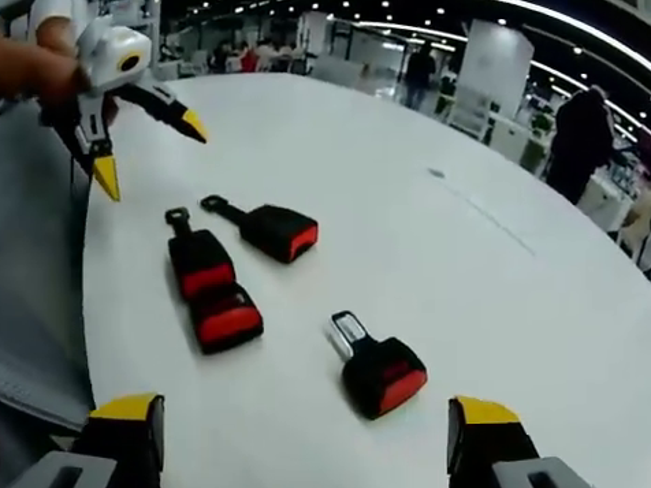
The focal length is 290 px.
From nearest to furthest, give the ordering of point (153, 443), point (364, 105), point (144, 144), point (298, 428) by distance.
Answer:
point (153, 443), point (298, 428), point (144, 144), point (364, 105)

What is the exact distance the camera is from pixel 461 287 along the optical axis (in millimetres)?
308

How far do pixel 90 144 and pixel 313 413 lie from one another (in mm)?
339

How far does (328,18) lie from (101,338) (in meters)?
6.35

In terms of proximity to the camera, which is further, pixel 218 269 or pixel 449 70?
pixel 449 70

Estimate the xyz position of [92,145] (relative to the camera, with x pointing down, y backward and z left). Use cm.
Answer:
(-11.2, -22.5, 24.6)

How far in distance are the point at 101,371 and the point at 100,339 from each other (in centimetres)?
3.1

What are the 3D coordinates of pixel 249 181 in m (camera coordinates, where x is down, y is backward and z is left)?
(-0.095, -0.417, 0.112)

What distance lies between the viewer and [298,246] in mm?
291

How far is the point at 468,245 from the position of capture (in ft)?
1.25

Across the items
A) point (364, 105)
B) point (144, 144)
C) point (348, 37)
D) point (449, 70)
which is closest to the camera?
point (144, 144)

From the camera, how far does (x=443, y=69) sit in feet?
13.82

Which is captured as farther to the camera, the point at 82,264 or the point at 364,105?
the point at 364,105

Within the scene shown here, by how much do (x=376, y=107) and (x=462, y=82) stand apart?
4.08 meters

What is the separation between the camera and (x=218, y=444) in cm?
14.7

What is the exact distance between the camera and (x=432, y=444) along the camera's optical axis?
16.8 cm

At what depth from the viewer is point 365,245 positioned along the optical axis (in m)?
0.34

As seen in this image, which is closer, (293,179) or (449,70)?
(293,179)

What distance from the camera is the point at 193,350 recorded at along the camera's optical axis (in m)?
0.20

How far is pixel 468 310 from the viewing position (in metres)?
0.28

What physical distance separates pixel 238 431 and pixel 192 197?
0.30 m

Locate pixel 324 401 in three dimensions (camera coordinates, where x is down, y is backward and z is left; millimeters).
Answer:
(113, -188, -2)

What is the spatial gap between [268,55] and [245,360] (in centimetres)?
527.8
